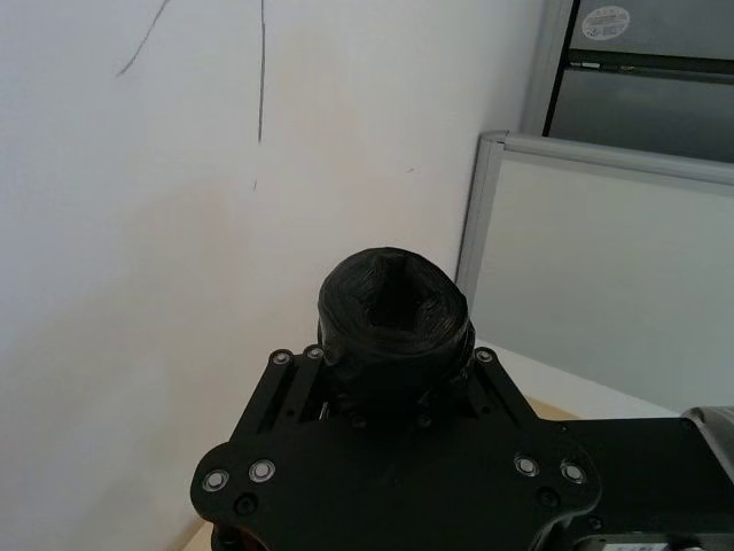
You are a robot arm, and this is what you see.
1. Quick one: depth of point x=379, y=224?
about 43.6 centimetres
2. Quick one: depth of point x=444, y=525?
about 10.0 centimetres
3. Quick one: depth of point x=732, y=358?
about 64.9 centimetres
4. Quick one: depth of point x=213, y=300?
about 26.8 centimetres
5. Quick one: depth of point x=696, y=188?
about 58.6 centimetres
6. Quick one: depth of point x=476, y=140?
about 63.7 centimetres
